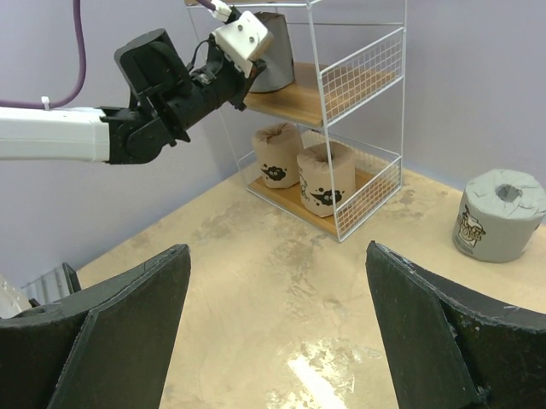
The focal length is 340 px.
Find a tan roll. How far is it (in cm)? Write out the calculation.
Pixel: (317, 198)
Endpoints: (325, 143), (332, 214)
Size in pixels = √((332 - 325)² + (214 - 143)²) = 71 px
Physical size ≈ 14.2 cm
Depth = focal length × physical size / size in pixels = 340 × 14.2 / 71 = 68.0 cm
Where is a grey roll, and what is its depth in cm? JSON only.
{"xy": [503, 204], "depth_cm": 47.0}
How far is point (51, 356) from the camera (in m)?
0.061
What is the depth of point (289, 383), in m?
0.464
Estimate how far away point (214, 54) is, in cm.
45.4
